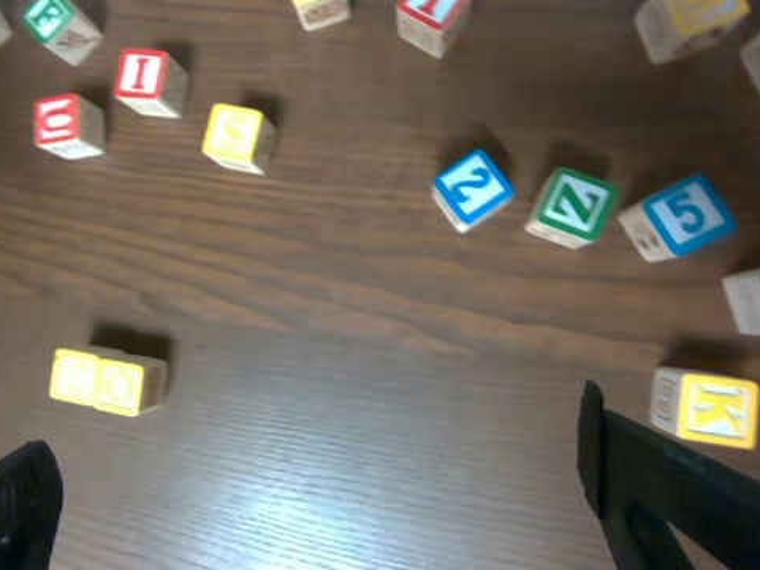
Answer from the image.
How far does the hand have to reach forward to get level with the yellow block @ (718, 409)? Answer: Something like 11.7 centimetres.
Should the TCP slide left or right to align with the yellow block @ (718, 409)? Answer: Should be right.
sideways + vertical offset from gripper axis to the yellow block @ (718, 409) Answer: It's 18.8 centimetres to the right and 7.8 centimetres down.
